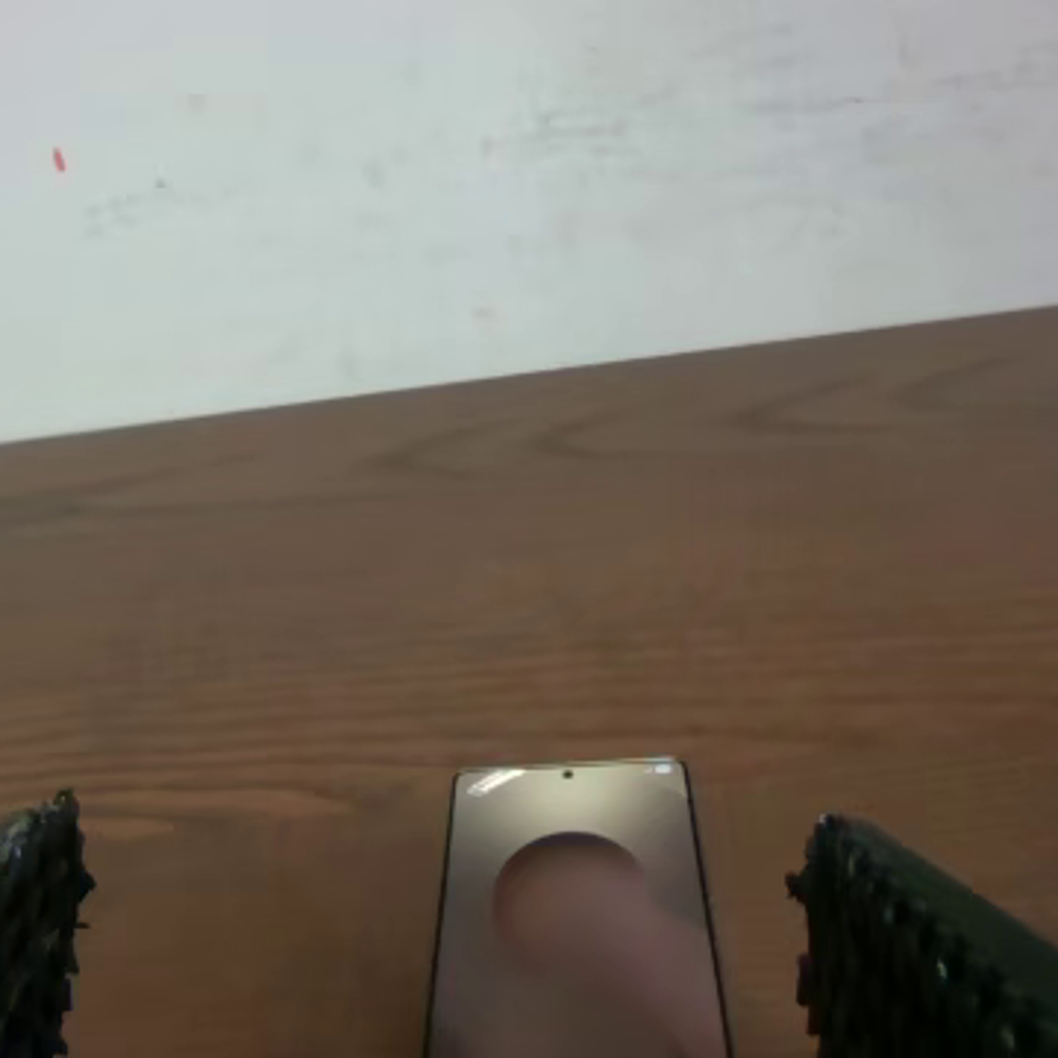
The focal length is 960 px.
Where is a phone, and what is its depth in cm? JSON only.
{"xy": [577, 974], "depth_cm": 26.1}
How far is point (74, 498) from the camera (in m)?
0.540
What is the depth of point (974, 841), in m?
0.281
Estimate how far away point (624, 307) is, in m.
0.594
